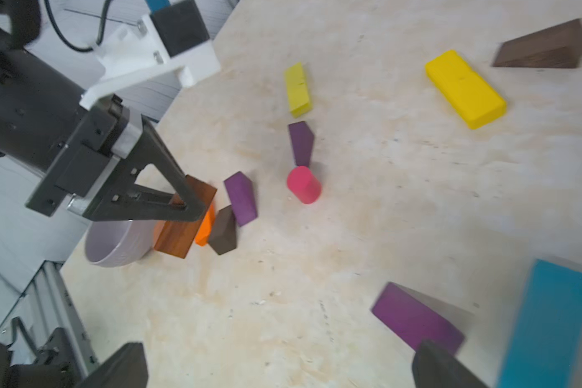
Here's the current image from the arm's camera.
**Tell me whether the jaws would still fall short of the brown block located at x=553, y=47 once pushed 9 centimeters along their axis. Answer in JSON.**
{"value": true}

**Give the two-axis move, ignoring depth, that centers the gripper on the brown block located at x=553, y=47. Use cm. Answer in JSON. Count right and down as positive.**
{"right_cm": 22.7, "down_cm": -8.1}

